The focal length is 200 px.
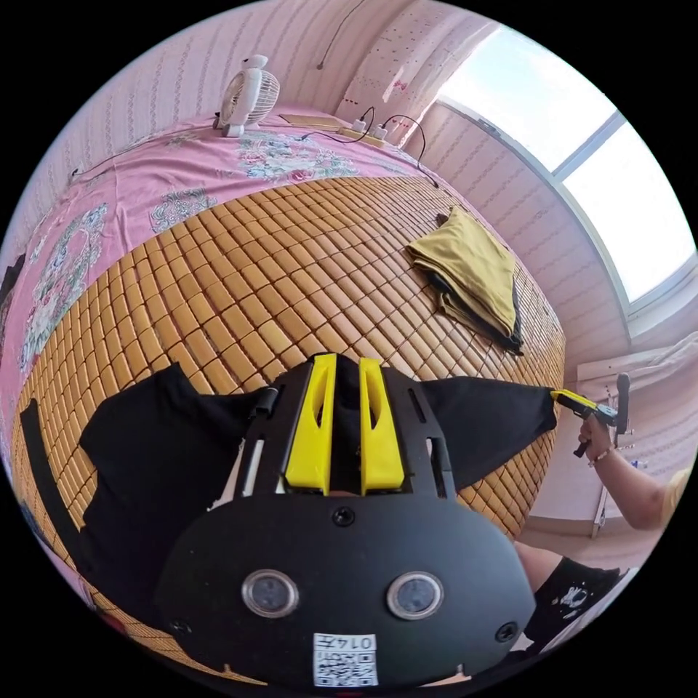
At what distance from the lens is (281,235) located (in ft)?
0.876

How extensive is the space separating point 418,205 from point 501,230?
3.435 feet

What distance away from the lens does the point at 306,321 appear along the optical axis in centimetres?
23.7

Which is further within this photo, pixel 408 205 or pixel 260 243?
pixel 408 205

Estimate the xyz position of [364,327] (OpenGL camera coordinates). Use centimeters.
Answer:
(1.9, 3.8, -26.2)

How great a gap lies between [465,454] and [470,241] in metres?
0.440

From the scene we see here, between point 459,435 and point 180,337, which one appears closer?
point 180,337

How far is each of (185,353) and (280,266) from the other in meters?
0.161

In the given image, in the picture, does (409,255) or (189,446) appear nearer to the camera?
(189,446)

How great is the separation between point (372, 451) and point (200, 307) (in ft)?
0.796

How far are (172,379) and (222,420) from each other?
71mm

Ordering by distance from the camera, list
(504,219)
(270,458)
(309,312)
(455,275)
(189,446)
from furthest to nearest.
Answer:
(504,219) → (455,275) → (309,312) → (189,446) → (270,458)

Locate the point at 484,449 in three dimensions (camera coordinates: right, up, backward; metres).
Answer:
(0.210, -0.144, -0.260)

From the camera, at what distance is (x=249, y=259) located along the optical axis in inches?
9.37

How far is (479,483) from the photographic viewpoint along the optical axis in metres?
0.247

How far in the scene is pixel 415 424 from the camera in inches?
3.13

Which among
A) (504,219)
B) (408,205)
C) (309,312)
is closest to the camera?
(309,312)

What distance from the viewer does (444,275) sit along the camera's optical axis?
31.8 centimetres

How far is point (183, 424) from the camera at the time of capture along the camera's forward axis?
0.158 metres

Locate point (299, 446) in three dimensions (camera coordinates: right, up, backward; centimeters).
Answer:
(-1.9, -3.3, -7.0)

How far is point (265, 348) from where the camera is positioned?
8.35 inches

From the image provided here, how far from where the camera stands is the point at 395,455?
0.225ft

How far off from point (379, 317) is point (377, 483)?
23.8 cm
